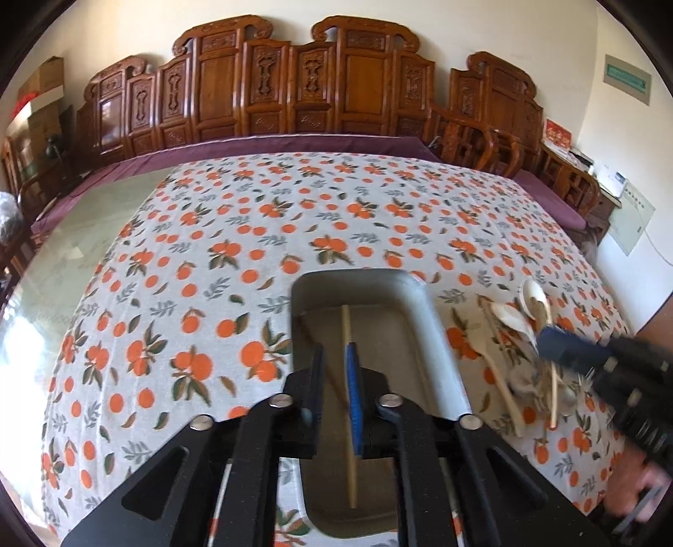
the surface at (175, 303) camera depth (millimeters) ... 259
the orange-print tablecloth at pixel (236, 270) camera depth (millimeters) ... 300
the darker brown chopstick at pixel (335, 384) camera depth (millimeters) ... 216
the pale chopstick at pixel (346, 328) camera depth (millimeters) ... 252
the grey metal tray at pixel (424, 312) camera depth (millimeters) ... 229
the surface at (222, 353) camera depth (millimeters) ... 228
